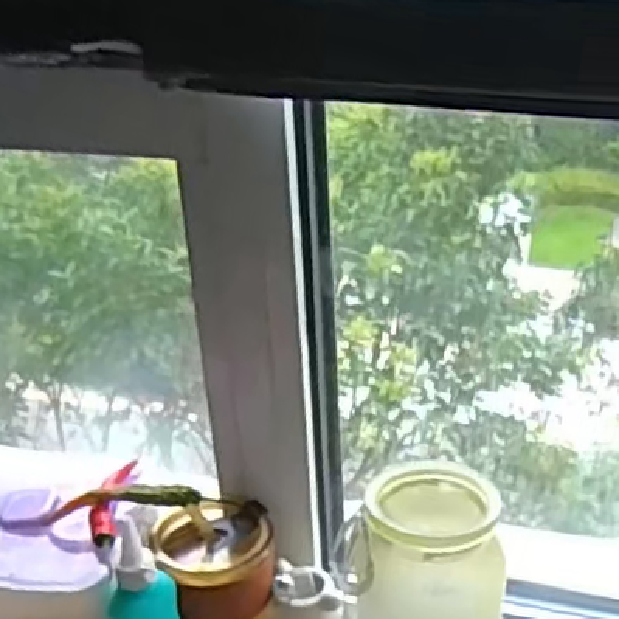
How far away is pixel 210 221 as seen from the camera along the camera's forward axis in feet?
2.116

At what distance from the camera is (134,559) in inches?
24.50

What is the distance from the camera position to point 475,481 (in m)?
0.629

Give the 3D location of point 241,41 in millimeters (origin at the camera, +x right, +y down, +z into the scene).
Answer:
(-37, -143, 571)

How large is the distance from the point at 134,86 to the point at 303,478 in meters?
0.288

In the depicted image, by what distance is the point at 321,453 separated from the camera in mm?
726

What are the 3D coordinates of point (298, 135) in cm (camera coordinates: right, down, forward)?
(-0.7, -10.2, 62.5)

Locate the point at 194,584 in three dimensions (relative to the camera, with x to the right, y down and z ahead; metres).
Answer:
(-0.082, 0.196, 0.686)

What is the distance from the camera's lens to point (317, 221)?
665 mm

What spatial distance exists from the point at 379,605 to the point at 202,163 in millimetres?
296

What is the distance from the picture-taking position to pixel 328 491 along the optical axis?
2.445ft

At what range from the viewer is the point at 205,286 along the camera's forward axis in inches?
26.34

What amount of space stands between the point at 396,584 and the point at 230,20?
0.336 m

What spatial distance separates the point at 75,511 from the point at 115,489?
0.040 m

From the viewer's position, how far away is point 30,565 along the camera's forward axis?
66.8 centimetres

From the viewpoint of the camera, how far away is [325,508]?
74.3 cm
